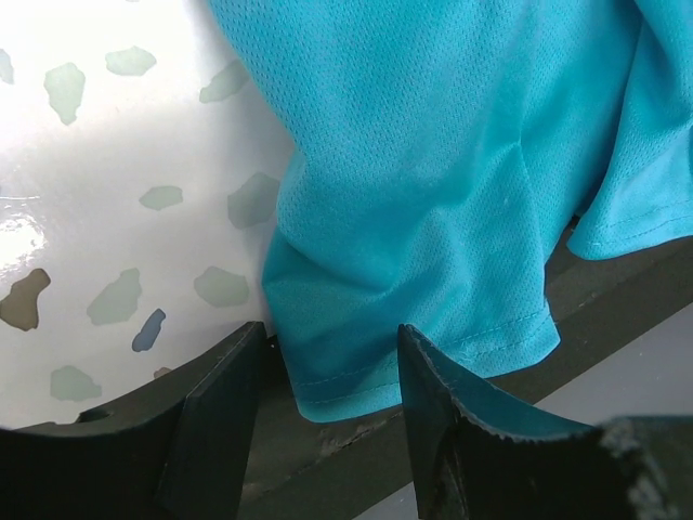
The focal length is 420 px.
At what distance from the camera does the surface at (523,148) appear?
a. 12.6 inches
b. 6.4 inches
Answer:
b
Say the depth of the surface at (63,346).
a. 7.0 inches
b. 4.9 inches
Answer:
b
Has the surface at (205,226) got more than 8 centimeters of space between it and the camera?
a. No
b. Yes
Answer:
b
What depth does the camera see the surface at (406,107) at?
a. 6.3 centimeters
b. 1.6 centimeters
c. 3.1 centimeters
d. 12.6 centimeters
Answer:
d
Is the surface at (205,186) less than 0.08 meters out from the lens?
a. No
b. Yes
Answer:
a
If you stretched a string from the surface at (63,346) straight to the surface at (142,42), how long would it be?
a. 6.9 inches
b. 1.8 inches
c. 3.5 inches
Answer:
c
